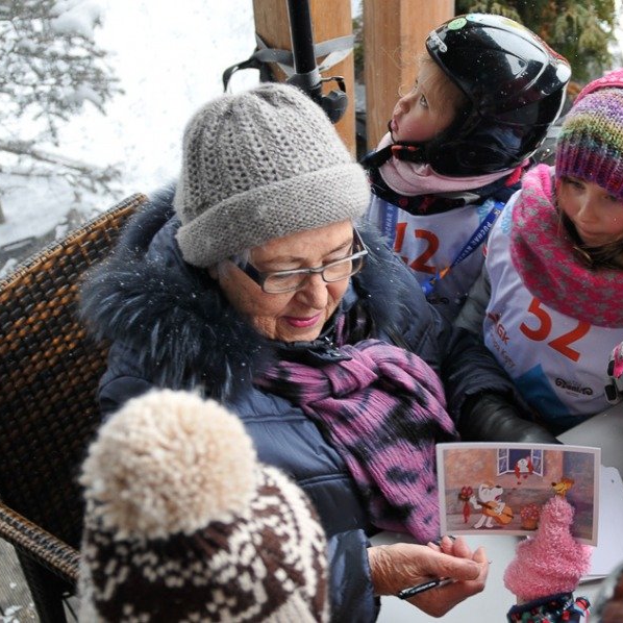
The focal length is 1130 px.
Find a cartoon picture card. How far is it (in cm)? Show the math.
Location: (515, 487)
Endpoints: (440, 487), (598, 487)
Apparent size = 598 - 440 = 158 px
Actual size ≈ 19.0 cm
Depth = focal length · actual size / apparent size = 1130 · 19.0 / 158 = 135.9 cm
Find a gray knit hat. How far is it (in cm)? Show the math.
Location: (262, 173)
Endpoints: (178, 210), (339, 140)
Apparent size = √((339 - 178)² + (210 - 140)²) = 176 px
Actual size ≈ 21.3 cm
Depth = focal length · actual size / apparent size = 1130 · 21.3 / 176 = 136.8 cm
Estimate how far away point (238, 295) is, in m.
1.461
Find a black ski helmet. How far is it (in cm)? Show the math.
Location: (493, 95)
Endpoints: (472, 174), (512, 20)
Apparent size = √((512 - 472)² + (174 - 20)²) = 159 px
Actual size ≈ 25.7 cm
Depth = focal length · actual size / apparent size = 1130 · 25.7 / 159 = 182.6 cm
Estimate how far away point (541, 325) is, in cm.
174.6
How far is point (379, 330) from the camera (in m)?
1.660
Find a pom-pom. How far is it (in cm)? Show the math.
Location: (168, 467)
Endpoints: (84, 486), (253, 448)
Apparent size = √((253 - 84)² + (486 - 448)²) = 173 px
Actual size ≈ 14.3 cm
Depth = focal length · actual size / apparent size = 1130 · 14.3 / 173 = 93.4 cm
